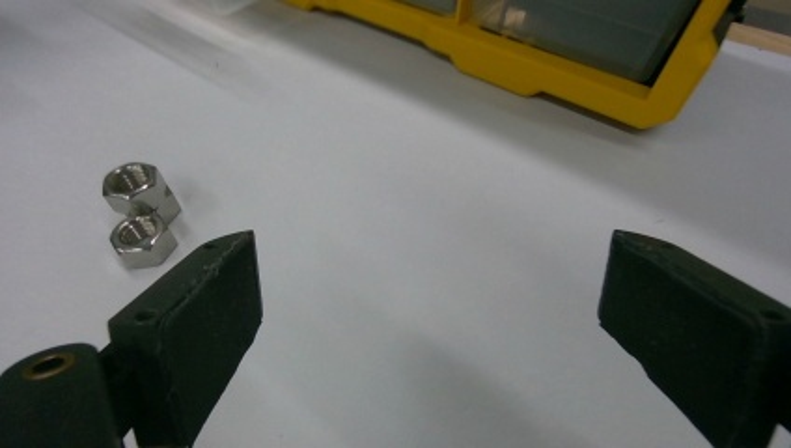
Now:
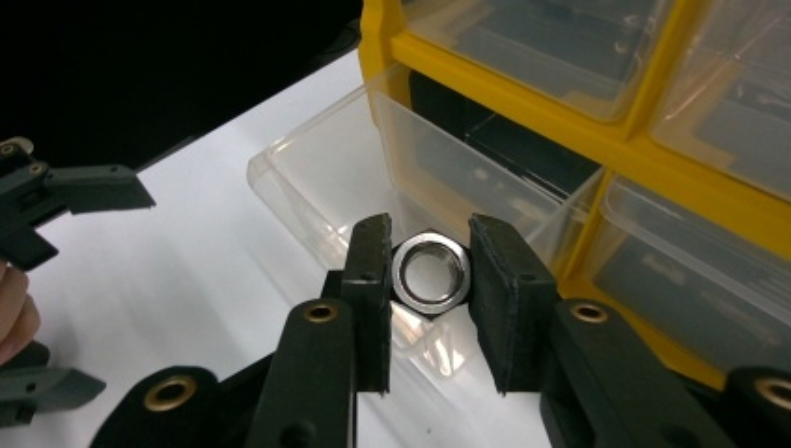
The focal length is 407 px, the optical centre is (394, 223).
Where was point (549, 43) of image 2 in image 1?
out of view
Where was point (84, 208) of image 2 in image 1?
out of view
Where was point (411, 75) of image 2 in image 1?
out of view
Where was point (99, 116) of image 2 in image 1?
out of view
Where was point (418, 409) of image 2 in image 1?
[209, 59]
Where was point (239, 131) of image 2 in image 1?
out of view
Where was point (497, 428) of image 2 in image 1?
[267, 61]
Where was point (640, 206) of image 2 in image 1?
out of view
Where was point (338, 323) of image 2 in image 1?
on the gripper
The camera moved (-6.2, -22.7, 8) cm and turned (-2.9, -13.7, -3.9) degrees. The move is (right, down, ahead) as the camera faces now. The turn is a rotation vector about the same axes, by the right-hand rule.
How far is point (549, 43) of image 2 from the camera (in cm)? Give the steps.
In image 1: out of view, so can't triangulate
Depth ≈ 14.6 cm
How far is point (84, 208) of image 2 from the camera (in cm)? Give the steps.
In image 1: out of view, so can't triangulate
Depth ≈ 19.8 cm
